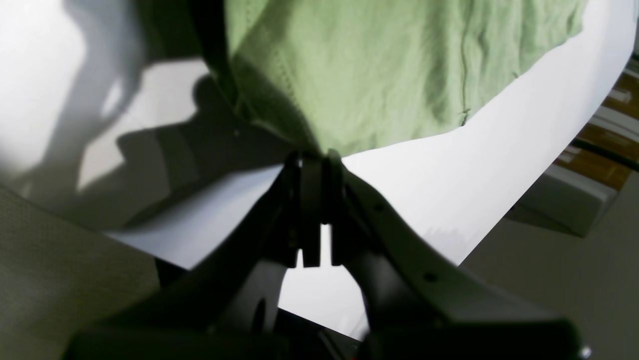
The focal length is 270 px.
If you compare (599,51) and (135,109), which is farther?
(599,51)

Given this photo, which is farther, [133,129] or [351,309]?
[351,309]

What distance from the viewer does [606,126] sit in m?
1.253

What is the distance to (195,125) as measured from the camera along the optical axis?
4.44 inches

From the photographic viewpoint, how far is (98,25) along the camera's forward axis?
83 mm

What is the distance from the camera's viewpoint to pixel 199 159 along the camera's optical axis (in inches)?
4.79

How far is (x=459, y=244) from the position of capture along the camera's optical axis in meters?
0.431

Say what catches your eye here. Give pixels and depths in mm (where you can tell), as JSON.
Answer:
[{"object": "shirt", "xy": [390, 64]}, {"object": "table", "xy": [450, 190], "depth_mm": 284}]

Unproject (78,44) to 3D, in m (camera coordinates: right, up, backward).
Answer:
(-0.074, 0.041, -0.082)

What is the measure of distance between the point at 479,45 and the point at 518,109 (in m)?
0.158

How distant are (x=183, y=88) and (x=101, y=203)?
57mm

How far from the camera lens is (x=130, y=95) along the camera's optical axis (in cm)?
9.6

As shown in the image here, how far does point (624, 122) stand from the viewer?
1.228 meters

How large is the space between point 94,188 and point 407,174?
0.187 metres

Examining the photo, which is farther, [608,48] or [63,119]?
[608,48]

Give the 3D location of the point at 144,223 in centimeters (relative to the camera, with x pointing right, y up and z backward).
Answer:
(-7.9, -1.9, -12.3)

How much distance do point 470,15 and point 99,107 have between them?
175 millimetres

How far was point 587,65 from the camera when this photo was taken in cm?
32.6
